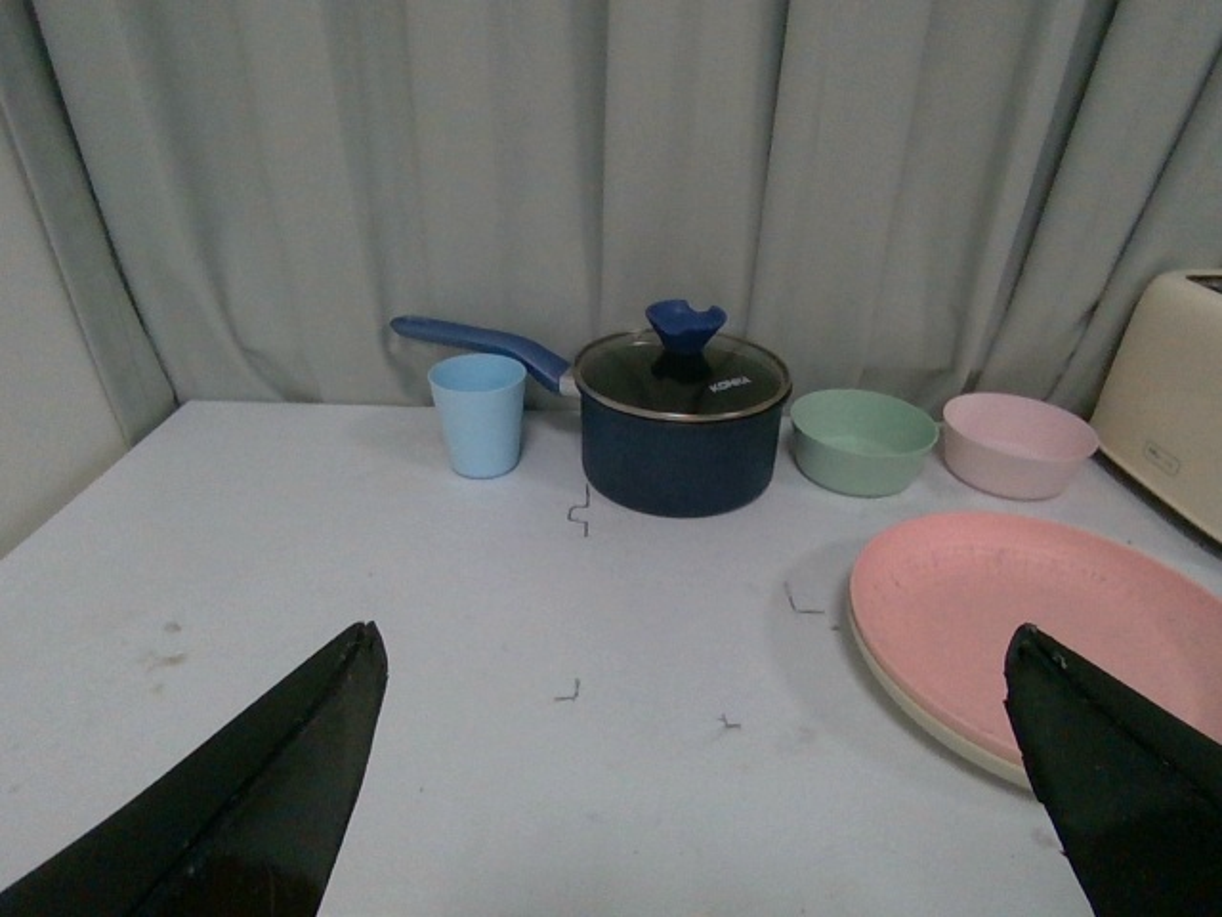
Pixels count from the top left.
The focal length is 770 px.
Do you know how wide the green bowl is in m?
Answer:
My estimate is 0.115 m.
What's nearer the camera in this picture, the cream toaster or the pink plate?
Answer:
Should be the pink plate.
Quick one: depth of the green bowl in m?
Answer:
Close to 0.679 m.
